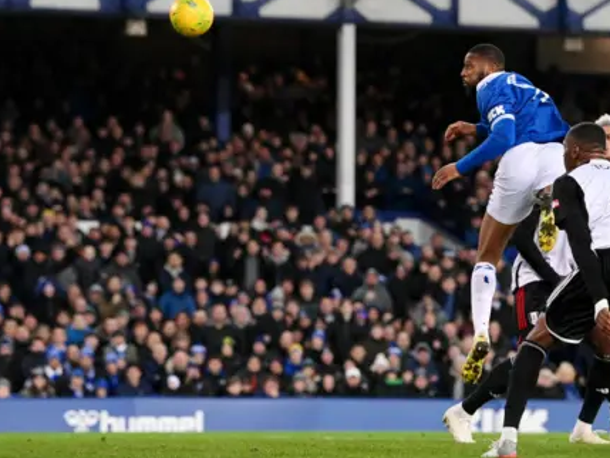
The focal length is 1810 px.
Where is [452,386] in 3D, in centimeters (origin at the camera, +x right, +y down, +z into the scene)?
(189, 200, 2316)

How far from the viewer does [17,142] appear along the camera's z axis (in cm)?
2861

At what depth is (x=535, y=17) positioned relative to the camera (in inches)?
1166

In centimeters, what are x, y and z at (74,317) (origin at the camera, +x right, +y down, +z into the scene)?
(-285, 110, 2237)

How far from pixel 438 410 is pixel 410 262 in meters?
3.40

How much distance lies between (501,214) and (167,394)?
408 inches

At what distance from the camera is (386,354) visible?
2318 cm

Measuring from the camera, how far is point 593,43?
3494 centimetres

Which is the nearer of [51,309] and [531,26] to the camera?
[51,309]

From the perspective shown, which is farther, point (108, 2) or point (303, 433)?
point (108, 2)

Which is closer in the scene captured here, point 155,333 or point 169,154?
point 155,333

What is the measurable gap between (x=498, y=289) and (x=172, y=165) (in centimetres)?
600

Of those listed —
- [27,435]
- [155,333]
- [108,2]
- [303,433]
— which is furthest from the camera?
[108,2]

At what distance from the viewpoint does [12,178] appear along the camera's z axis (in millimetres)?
26142

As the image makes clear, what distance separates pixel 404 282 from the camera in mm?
24715

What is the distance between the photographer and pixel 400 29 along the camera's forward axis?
30607mm

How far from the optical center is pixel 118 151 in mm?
27523

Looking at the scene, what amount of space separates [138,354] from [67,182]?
5218mm

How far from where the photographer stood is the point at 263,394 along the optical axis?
73.3 feet

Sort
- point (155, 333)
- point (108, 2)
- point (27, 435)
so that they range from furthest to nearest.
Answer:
1. point (108, 2)
2. point (155, 333)
3. point (27, 435)

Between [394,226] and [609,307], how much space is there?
16371 mm

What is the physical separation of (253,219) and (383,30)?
28.3 ft

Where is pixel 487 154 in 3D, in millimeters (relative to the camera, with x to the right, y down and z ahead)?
(1187, -487, 11818)
